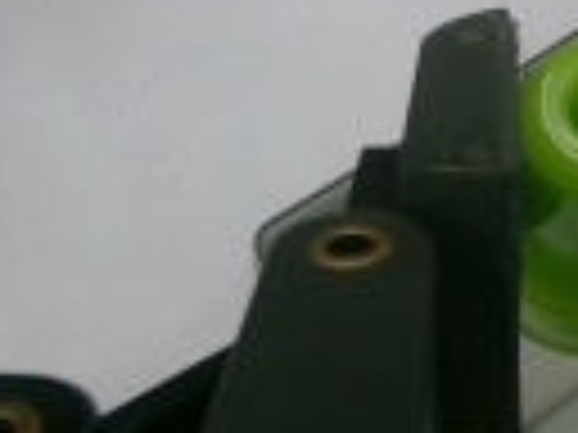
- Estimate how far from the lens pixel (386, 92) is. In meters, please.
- 0.254 m
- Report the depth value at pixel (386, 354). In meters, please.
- 0.063 m
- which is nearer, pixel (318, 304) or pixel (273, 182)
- pixel (318, 304)
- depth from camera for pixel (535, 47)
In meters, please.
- 0.248 m
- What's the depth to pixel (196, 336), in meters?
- 0.236 m
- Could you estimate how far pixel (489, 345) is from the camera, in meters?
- 0.080 m
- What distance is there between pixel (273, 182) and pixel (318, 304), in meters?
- 0.182 m
